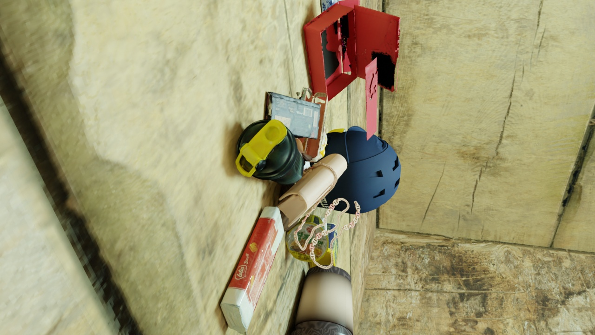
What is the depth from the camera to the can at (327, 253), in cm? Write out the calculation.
Edges: (329, 223), (312, 267)
Actual span parallel to the image plane ≈ 14.1 cm
Span in pixels = √((329 − 312)² + (267 − 223)²) = 47 px
Focal length ≈ 430 px
Depth = focal length × actual span / span in pixels = 430 × 14.1 / 47 = 129.0 cm
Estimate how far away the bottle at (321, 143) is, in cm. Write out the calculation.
Edges: (324, 125), (308, 161)
Actual span parallel to the image plane ≈ 9.7 cm
Span in pixels = √((324 − 308)² + (161 − 125)²) = 39 px
Depth = focal length × actual span / span in pixels = 430 × 9.7 / 39 = 106.9 cm
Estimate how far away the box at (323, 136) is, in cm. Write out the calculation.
Edges: (316, 92), (310, 162)
Actual span parallel to the image plane ≈ 16.7 cm
Span in pixels = √((316 − 310)² + (162 − 92)²) = 70 px
Depth = focal length × actual span / span in pixels = 430 × 16.7 / 70 = 102.6 cm
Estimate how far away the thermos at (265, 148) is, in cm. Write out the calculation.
Edges: (235, 160), (304, 160)
Actual span parallel to the image plane ≈ 12.0 cm
Span in pixels = 304 − 235 = 69 px
Depth = focal length × actual span / span in pixels = 430 × 12.0 / 69 = 74.8 cm
